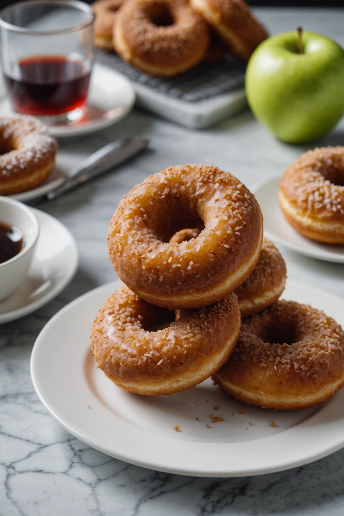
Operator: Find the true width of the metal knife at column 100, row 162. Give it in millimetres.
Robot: 16 mm
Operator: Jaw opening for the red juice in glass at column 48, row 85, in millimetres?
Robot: 67 mm
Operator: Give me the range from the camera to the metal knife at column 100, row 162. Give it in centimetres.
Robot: 66.2 cm
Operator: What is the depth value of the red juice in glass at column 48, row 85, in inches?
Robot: 26.7 in
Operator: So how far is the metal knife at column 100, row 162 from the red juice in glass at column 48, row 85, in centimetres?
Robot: 7.8 cm
